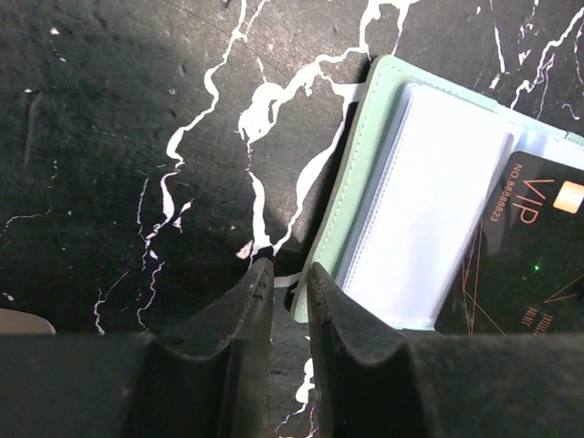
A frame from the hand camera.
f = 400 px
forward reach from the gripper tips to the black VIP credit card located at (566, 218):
1.9cm.
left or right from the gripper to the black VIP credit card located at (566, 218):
Right.
